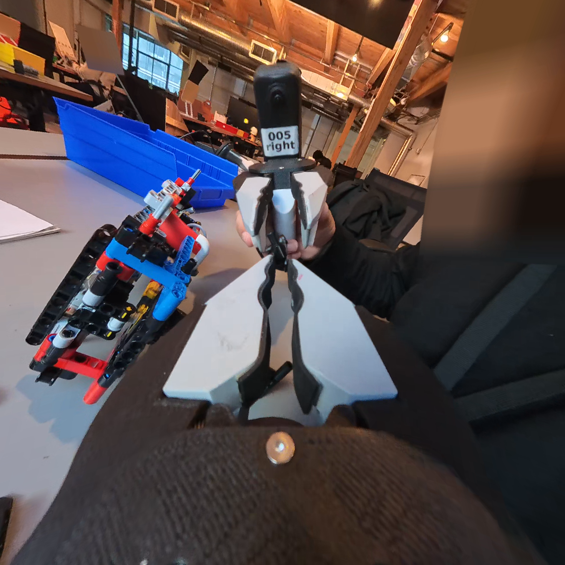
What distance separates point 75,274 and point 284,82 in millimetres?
231

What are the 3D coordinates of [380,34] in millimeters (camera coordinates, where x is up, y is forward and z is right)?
(3063, 2932, 1218)

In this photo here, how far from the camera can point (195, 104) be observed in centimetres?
331.9

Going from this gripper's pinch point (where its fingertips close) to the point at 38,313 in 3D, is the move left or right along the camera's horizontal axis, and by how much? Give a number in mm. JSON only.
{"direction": "left", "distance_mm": 188}

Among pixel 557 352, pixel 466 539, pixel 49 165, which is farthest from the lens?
pixel 49 165

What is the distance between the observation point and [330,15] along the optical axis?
2.954 metres

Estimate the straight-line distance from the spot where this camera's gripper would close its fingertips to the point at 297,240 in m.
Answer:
0.128

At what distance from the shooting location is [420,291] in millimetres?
278

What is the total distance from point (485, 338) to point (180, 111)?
4093 millimetres

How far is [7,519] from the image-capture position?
0.323 ft

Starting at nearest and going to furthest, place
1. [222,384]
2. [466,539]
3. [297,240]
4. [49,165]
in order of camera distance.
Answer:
[466,539], [222,384], [297,240], [49,165]

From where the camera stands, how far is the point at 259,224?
6.63 inches

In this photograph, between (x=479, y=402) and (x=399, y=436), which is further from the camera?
(x=479, y=402)

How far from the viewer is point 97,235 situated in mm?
113

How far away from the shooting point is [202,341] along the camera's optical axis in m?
0.079

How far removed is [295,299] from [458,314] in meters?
0.204

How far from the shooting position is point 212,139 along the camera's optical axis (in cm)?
445.1

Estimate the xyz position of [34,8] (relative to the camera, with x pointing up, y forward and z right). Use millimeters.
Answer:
(5034, 4349, -4548)

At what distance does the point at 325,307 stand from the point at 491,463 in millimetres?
185

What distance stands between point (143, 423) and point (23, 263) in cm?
26.4

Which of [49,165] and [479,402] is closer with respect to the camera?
[479,402]

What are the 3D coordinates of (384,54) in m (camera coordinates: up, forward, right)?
(4.419, 4.602, 1.980)

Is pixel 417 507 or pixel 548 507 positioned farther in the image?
pixel 548 507

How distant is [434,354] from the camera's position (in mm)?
230

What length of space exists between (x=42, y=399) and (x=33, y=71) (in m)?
2.456

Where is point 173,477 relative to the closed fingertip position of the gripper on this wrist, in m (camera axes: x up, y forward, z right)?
(-0.053, -0.107, -0.021)

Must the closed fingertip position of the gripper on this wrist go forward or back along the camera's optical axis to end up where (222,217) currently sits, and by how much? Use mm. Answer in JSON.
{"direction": "forward", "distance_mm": 378}
